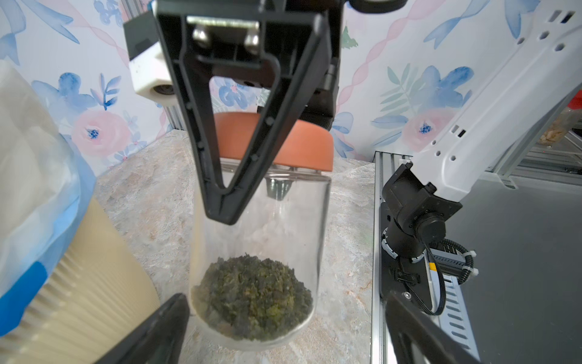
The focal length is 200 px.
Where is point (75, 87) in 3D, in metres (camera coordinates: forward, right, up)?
(0.501, -0.522, 0.227)

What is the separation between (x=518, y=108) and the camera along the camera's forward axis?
0.20 metres

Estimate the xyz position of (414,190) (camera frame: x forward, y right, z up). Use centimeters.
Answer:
(28.0, 17.6, -0.6)

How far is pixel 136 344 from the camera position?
63mm

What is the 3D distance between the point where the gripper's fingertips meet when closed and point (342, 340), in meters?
0.24

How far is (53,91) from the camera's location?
18.37 inches

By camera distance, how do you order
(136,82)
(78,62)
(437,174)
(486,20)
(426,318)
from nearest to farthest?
(426,318)
(136,82)
(437,174)
(486,20)
(78,62)

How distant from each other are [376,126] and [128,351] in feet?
1.98

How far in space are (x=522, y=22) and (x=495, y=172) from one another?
0.955ft

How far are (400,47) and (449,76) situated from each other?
0.12 metres

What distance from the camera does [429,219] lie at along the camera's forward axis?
26.9 centimetres

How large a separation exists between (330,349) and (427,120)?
51.5 centimetres

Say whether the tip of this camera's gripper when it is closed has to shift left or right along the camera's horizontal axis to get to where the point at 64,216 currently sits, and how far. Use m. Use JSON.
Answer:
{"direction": "left", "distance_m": 0.129}

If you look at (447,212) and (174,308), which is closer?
(174,308)

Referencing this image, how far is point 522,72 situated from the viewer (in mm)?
195

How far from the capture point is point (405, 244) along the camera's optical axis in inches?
13.00

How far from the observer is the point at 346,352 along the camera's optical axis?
265mm

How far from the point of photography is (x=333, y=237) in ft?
1.28

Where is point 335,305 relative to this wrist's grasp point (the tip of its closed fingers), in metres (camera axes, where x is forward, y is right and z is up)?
(0.210, 0.073, -0.118)

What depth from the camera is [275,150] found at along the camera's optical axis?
0.268 feet

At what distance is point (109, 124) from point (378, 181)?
75.4 centimetres

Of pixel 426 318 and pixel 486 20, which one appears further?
pixel 486 20

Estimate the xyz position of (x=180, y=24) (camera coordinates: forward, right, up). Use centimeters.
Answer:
(7.6, -4.0, 5.6)

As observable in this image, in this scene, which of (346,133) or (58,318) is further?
(346,133)

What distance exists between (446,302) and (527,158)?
1.666 ft

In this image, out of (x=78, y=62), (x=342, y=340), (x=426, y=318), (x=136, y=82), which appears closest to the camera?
(x=426, y=318)

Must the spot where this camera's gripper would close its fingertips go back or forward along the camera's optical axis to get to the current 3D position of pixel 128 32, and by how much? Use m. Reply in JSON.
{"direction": "forward", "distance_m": 0.027}
